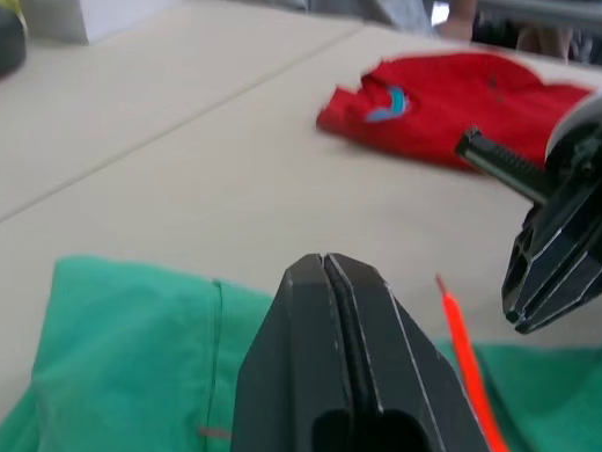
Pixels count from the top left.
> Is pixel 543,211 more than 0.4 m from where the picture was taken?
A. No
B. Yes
A
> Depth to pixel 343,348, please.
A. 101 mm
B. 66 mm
B
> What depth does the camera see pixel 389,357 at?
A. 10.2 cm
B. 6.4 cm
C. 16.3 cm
B
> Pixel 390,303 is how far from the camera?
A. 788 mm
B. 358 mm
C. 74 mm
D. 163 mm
C
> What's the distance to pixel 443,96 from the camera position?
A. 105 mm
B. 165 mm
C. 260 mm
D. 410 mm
D
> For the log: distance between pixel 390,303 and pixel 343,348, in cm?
1.3 cm.
